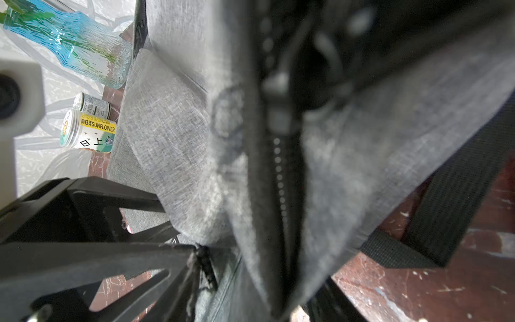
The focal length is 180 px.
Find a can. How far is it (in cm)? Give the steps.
Pixel: (88, 132)
Endpoints: (85, 149), (91, 115)
Span in the image = sqrt((91 - 85)^2 + (149 - 115)^2) = 35 px
Actual span: about 7.5 cm
Distance = focal length * actual span / span in the image = 180 * 7.5 / 35 = 38.6 cm
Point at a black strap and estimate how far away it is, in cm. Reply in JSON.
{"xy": [458, 188], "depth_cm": 11.6}
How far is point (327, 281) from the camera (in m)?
0.08
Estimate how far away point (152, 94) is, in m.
0.14
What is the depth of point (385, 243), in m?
0.13
